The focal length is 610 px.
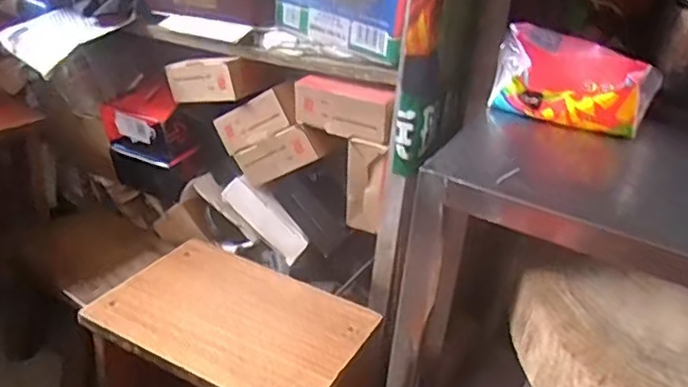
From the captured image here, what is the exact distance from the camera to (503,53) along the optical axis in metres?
0.581

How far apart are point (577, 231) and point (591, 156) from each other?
17.7cm

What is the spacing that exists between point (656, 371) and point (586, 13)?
1.689ft

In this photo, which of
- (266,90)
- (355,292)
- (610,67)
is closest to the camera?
(610,67)

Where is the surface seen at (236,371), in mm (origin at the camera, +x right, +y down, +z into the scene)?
(-113, 186, 637)

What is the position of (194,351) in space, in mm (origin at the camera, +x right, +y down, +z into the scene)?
(-162, 171, 657)

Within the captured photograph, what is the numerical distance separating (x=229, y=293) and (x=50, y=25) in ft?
1.535

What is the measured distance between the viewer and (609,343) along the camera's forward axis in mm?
625

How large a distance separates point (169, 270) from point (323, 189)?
0.746ft

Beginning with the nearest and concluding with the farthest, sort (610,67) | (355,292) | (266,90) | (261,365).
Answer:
(610,67) < (261,365) < (266,90) < (355,292)

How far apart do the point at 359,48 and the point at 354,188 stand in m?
0.167

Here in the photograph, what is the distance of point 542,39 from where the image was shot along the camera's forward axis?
1.967 ft

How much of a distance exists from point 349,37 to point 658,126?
341mm

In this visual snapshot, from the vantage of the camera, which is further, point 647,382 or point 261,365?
point 261,365

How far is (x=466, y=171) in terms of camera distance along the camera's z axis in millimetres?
612

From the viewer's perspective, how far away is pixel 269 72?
760 mm

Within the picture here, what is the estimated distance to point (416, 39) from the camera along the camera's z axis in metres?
0.625

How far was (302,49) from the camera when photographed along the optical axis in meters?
0.743

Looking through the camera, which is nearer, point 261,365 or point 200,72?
point 261,365

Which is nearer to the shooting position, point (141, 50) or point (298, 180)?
point (298, 180)

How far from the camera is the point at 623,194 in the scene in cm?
57.5

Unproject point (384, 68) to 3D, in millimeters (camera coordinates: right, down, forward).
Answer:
(46, -140, 681)

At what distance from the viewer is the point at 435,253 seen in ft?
2.331
